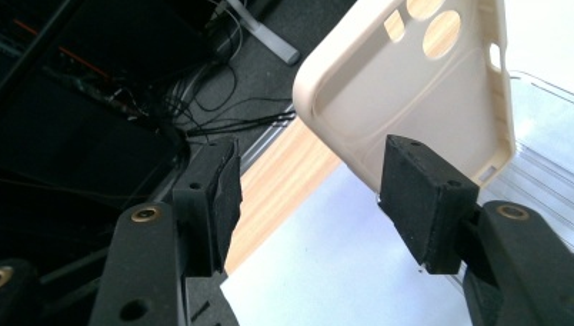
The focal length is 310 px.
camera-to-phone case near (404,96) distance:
128 mm.
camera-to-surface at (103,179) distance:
1236 mm.
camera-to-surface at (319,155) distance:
316 mm.
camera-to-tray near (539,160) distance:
195 mm.
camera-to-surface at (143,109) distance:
1565 mm.
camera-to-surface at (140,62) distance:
1476 mm.
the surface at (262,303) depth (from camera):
266 mm.
